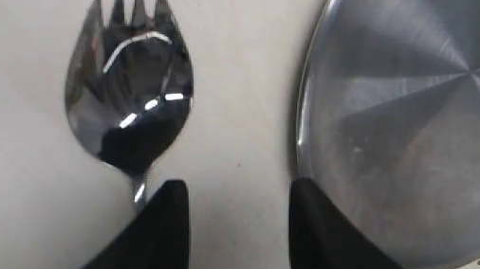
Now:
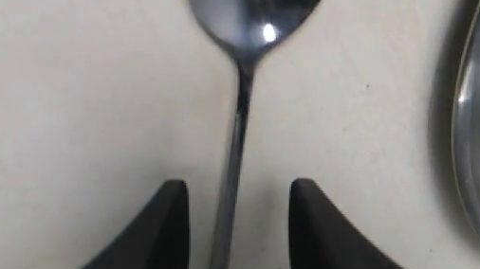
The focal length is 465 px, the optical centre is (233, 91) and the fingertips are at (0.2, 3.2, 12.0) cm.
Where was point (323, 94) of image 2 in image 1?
[206, 178]
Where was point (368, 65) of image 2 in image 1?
[235, 151]
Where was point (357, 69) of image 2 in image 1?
[227, 156]
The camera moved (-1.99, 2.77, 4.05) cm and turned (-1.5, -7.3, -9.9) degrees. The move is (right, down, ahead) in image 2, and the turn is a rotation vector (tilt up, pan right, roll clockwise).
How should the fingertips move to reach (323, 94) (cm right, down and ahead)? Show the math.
Match in image 1: (206, 178)
Lens distortion: small
With the camera's turn undone = (206, 178) rotated by (1.5, 7.3, 9.9) degrees = (252, 165)
Disparity in x = 252 − 323 = -71 px
Pixels from centre = 252 − 233 = 19 px
Depth = (focal length × move right − pixels from centre × move ahead) / disparity = (465 × (-1.99) − 19 × 4.05) / (-71) = (-925.35 − 76.95) / (-71) = -1002.3 / (-71) = 14.1 cm
Right of the camera = (x − centre x) × depth / focal length = (323 − 233) × 14.1 / 465 = 2.7 cm
Down from the camera = (y − centre y) × depth / focal length = (94 − 91) × 14.1 / 465 = 0.1 cm
From the fingertips = (right, down, depth) − fingertips = (2.7, 0.1, 14.1) − (0.2, 3.2, 12.0) = (2.5, -3.1, 2.1) cm
Is that point where the fingertips would close? no
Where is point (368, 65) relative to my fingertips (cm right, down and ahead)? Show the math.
Match in image 1: (235, 151)
Lens distortion: small
With the camera's turn undone = (235, 151) rotated by (1.5, 7.3, 9.9) degrees = (285, 144)
Disparity in x = 285 − 368 = -83 px
Pixels from centre = 285 − 233 = 52 px
Depth = (focal length × move right − pixels from centre × move ahead) / disparity = (465 × (-1.99) − 52 × 4.05) / (-83) = (-925.35 − 210.6) / (-83) = -1135.95 / (-83) = 13.7 cm
Right of the camera = (x − centre x) × depth / focal length = (368 − 233) × 13.7 / 465 = 4.0 cm
Down from the camera = (y − centre y) × depth / focal length = (65 − 91) × 13.7 / 465 = -0.8 cm
From the fingertips = (right, down, depth) − fingertips = (4.0, -0.8, 13.7) − (0.2, 3.2, 12.0) = (3.8, -4.0, 1.7) cm
Is that point where the fingertips would close? no
